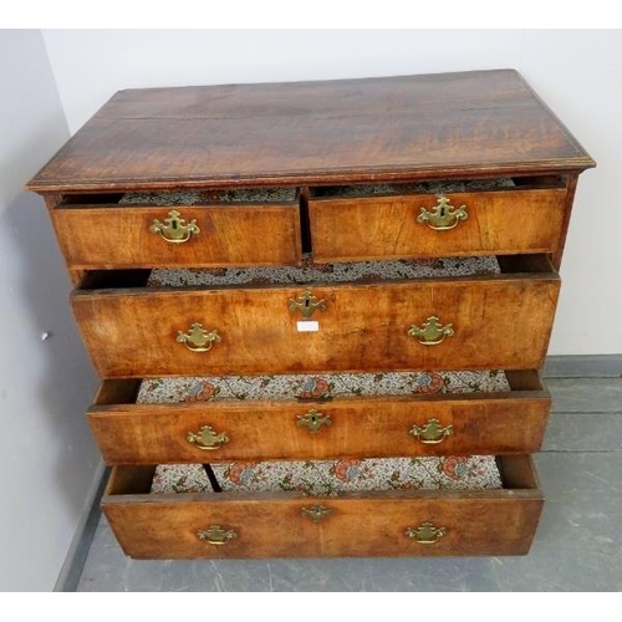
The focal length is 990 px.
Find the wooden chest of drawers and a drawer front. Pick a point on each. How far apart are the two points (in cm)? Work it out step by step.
Wooden chest of drawers: pixel (317, 310), depth ≈ 179.4 cm
Drawer front: pixel (337, 334), depth ≈ 182.9 cm
Offset in the image plane ≈ 5.7 cm
Depth offset = 182.9 - 179.4 = 3.5 cm
Straight-line distance = √(offset in the image plane² + depth offset²) = √(5.7² + 3.5²) = 6.7 cm
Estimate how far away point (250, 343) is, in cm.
184.5
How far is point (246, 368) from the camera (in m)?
1.88
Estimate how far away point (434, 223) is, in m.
1.72
